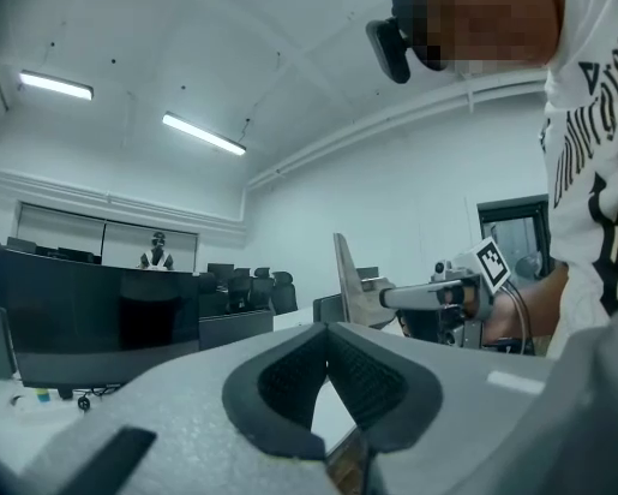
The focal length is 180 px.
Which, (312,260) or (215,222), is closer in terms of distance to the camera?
(312,260)

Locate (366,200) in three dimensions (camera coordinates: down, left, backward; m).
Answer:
(-0.607, -0.734, -2.188)

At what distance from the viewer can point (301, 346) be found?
0.076m

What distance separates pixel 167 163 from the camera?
2.788m

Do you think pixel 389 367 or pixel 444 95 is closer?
pixel 389 367

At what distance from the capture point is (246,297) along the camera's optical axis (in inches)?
121.09

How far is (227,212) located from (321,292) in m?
2.678

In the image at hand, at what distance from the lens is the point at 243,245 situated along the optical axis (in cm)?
409.9

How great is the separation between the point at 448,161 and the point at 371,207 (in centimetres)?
104.8

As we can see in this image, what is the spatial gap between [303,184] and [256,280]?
6.099 feet

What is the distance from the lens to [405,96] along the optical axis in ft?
5.846

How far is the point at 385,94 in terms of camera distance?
5.929ft

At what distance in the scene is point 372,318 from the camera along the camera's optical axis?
0.233 metres

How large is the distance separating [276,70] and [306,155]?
1246mm

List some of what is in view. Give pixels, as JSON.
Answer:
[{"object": "plate", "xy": [351, 279]}]

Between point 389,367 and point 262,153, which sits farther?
point 262,153

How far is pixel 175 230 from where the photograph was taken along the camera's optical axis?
10.500 feet

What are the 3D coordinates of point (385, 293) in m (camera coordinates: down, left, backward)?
(0.060, -0.097, -0.217)
